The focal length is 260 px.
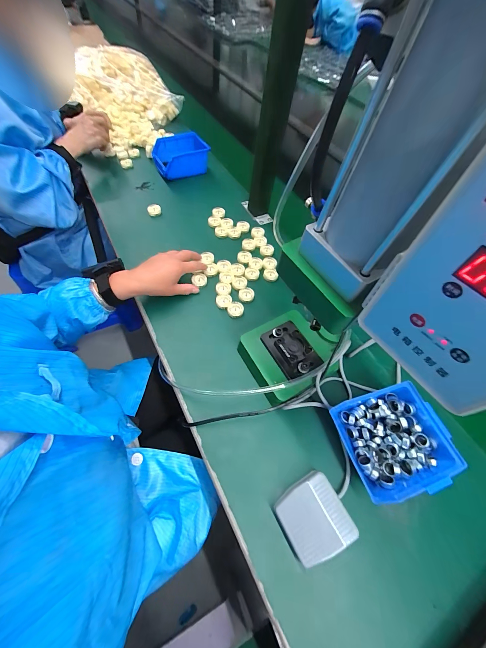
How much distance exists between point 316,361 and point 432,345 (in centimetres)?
26.0

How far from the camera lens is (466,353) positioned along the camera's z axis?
152 mm

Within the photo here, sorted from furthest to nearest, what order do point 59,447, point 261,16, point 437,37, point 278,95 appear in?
point 261,16 > point 278,95 > point 59,447 > point 437,37

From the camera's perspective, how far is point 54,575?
19.9cm

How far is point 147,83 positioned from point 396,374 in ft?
3.77

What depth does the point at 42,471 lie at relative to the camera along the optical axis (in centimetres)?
21.8

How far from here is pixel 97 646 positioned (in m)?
0.21

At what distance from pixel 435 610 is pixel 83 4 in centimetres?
269.0

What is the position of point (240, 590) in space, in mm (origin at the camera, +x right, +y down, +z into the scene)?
(-10, 788, 824)

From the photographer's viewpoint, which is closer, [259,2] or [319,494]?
[319,494]

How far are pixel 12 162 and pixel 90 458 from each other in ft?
2.03

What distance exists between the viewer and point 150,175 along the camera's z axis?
69.5 cm

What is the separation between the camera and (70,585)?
0.20 meters

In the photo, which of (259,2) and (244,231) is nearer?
(244,231)

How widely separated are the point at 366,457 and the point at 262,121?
81.8 cm

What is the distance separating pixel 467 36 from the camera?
0.10m

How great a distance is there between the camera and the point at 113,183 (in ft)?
2.23

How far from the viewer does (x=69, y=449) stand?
0.833 feet

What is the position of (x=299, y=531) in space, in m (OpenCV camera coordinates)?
(0.070, 0.259, 0.346)

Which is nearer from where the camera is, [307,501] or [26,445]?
[26,445]

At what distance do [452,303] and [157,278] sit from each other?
16.16 inches

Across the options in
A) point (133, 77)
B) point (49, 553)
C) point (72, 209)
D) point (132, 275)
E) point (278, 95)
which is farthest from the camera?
point (133, 77)

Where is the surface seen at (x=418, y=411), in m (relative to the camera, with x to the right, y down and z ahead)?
(0.265, 0.129, 0.411)
